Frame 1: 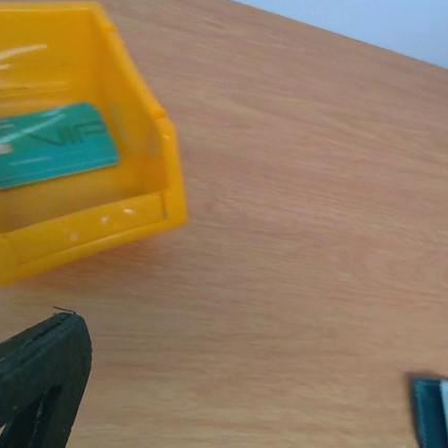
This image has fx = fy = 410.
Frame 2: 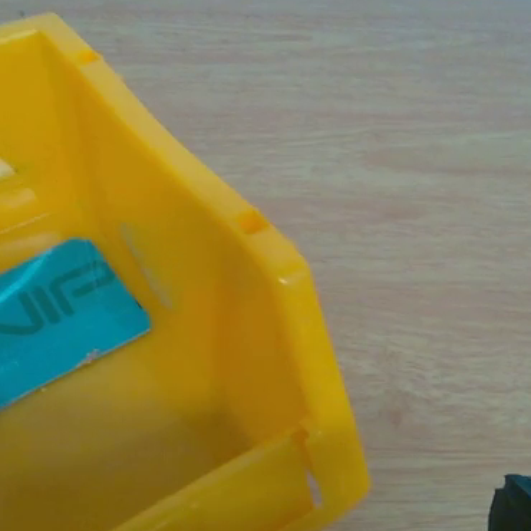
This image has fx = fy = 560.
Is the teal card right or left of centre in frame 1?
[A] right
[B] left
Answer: [B] left
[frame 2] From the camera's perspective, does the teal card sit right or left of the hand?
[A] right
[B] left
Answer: [B] left
